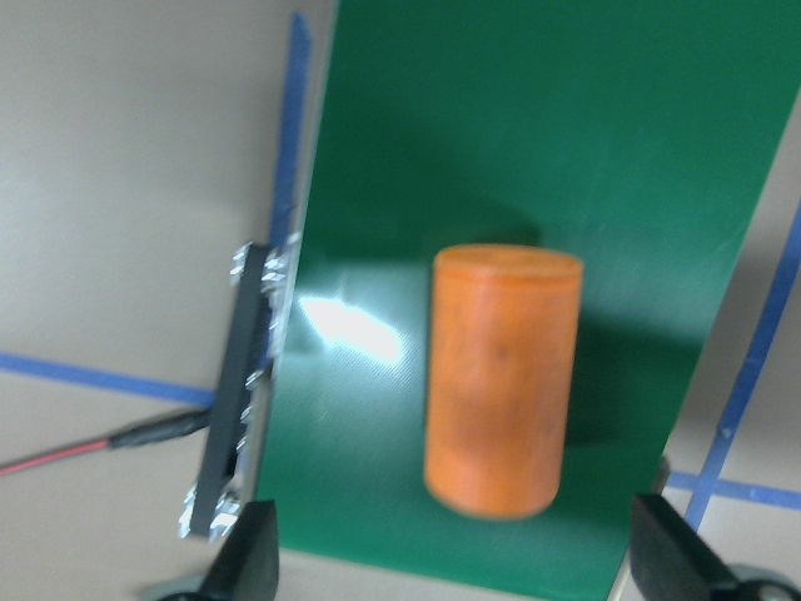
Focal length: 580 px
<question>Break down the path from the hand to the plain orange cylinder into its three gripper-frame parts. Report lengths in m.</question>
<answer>Right 0.018 metres / up 0.032 metres / forward 0.025 metres.</answer>
